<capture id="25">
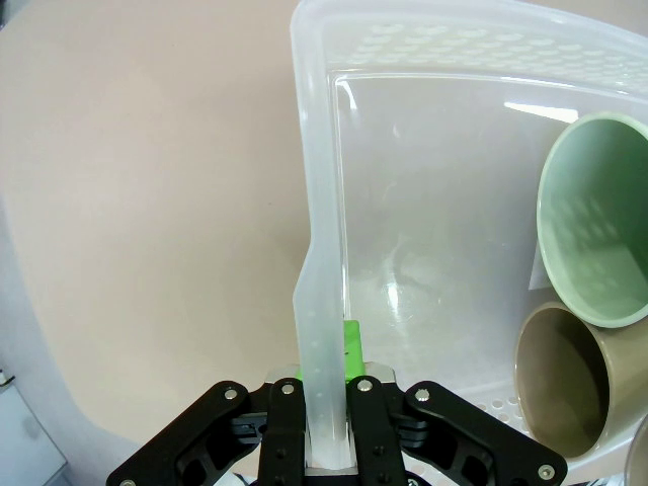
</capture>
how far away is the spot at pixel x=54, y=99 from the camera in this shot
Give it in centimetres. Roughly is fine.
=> 28 centimetres
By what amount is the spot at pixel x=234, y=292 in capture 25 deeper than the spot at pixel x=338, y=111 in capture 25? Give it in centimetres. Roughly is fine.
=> 8 centimetres
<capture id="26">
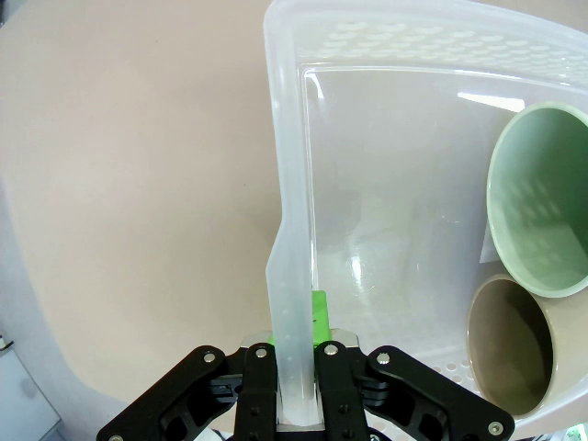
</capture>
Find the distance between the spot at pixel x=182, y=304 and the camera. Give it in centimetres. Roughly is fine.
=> 31 centimetres
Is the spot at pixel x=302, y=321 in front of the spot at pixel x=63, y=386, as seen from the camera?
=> Yes
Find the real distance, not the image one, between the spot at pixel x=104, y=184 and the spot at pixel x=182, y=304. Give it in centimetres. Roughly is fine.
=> 14 centimetres
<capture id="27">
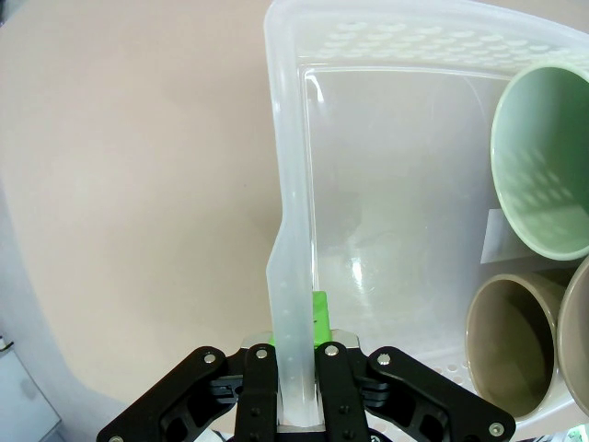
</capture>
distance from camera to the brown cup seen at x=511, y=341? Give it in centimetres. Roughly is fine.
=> 19 centimetres
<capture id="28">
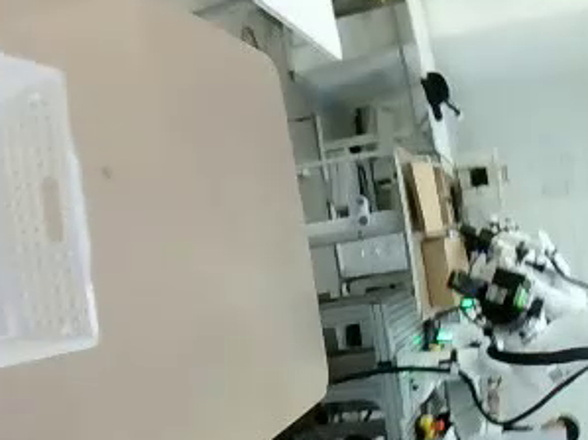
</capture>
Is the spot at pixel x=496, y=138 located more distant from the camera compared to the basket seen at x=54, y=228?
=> Yes
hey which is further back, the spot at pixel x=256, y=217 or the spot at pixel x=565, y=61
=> The spot at pixel x=565, y=61
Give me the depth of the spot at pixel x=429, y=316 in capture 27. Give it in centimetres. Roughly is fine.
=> 26 centimetres
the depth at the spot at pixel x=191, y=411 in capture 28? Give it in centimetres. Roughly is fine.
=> 76 centimetres
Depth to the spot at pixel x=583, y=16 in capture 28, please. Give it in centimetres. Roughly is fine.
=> 419 centimetres
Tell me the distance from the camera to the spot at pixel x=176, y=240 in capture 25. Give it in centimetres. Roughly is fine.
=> 29 centimetres
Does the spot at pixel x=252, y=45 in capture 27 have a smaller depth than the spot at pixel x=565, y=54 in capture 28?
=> Yes
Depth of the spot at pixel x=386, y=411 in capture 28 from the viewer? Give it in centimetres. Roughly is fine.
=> 274 centimetres
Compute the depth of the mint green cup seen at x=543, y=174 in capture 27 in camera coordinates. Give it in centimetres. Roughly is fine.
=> 16 centimetres
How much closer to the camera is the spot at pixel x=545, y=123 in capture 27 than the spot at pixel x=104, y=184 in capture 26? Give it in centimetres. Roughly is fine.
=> 14 centimetres
